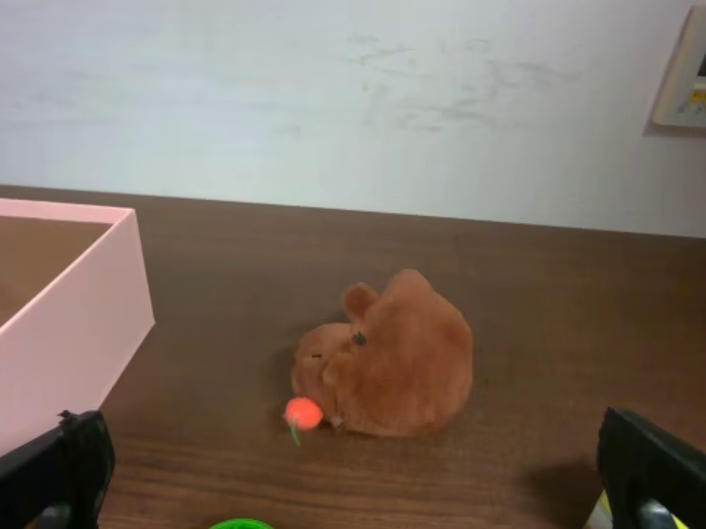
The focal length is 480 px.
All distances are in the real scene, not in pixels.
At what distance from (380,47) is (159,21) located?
252mm

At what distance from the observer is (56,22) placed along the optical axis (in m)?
0.532

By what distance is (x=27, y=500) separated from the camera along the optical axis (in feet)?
0.229

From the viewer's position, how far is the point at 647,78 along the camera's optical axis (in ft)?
1.764

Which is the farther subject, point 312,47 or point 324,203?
point 324,203

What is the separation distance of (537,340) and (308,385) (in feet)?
0.730

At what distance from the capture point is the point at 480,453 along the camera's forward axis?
0.302m

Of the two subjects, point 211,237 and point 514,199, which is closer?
point 211,237

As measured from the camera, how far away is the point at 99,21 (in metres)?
0.532

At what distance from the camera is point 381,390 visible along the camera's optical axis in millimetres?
278

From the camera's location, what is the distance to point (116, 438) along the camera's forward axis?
29.1 cm

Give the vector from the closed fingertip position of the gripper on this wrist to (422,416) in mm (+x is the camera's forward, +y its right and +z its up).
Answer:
(185, 43, -54)

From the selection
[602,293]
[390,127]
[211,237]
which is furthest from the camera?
[390,127]

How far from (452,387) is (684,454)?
0.214 meters

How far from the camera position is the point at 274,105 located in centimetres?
57.5

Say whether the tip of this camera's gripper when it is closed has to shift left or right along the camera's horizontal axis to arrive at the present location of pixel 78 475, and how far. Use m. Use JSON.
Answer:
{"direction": "left", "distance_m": 0.046}

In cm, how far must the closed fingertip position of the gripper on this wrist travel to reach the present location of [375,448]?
22.1

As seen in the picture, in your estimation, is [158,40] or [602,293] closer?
[602,293]

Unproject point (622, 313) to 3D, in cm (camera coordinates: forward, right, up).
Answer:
(45.5, 25.5, -4.7)

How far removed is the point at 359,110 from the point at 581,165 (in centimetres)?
28.2

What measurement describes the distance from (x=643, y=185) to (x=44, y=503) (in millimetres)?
681

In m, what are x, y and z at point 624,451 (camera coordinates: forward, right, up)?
(0.087, 0.049, -0.034)

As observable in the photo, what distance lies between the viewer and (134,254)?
1.124 feet

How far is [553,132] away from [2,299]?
0.592m

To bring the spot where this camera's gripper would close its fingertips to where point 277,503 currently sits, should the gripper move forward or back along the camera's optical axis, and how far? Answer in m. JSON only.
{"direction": "forward", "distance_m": 0.168}

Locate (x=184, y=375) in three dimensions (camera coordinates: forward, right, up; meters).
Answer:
(0.342, -0.122, -0.080)

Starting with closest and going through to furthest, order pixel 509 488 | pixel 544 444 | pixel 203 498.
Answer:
1. pixel 203 498
2. pixel 509 488
3. pixel 544 444
